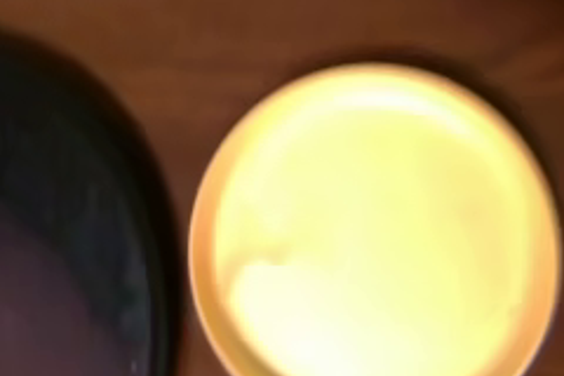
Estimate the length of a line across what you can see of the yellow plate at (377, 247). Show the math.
Physical size ≈ 19.2 cm
Edges: (189, 254), (560, 254)
Size in pixels = 560 − 189 = 371 px
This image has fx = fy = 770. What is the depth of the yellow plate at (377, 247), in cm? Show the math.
Depth = focal length × physical size / size in pixels = 770 × 19.2 / 371 = 39.8 cm
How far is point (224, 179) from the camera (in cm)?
42.2
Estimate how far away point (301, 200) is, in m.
0.43
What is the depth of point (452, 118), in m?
0.41
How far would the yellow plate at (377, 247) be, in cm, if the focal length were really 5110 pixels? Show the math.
Depth = focal length × physical size / size in pixels = 5110 × 19.2 / 371 = 264.5 cm
